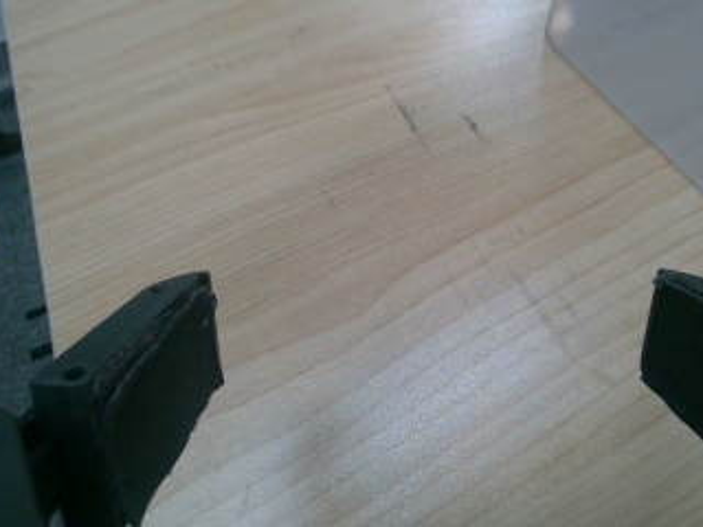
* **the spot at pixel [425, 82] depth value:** 198 millimetres.
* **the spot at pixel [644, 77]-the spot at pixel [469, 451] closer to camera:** The spot at pixel [469, 451].
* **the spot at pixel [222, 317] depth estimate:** 160 millimetres.
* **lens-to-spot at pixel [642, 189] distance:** 160 millimetres.
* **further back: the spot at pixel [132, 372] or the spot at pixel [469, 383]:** The spot at pixel [469, 383].
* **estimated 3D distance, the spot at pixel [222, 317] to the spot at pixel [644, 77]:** 186 millimetres.
